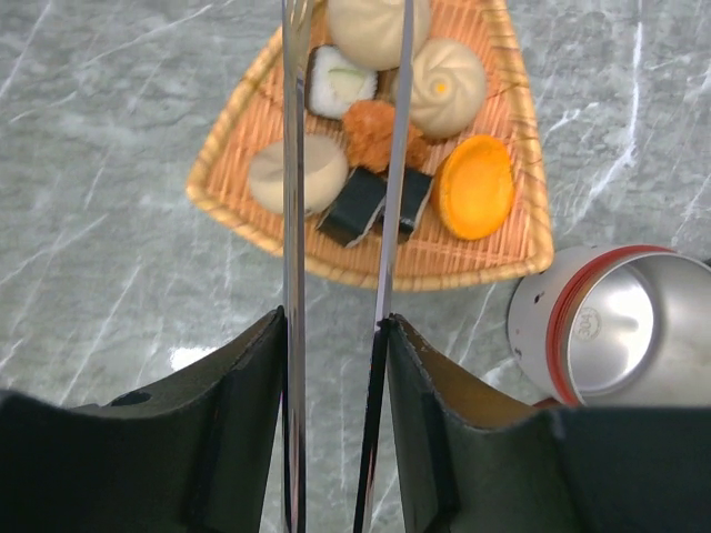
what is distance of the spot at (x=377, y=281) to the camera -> 285 millimetres
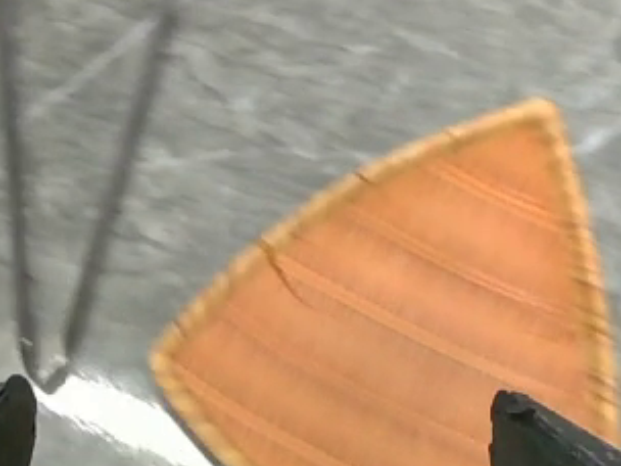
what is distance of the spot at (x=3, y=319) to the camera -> 381 millimetres
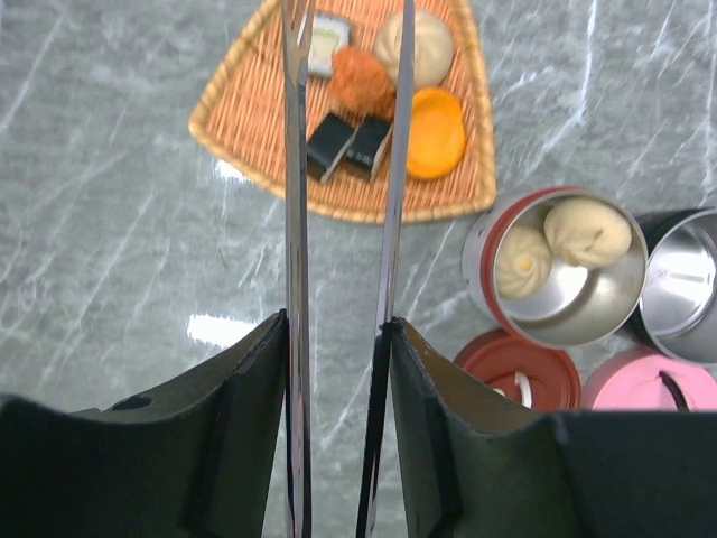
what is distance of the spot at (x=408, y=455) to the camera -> 97 millimetres
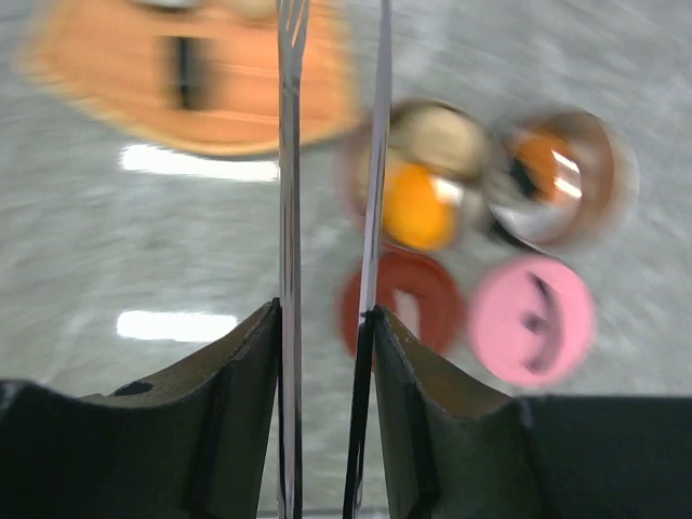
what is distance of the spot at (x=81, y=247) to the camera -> 344 millimetres
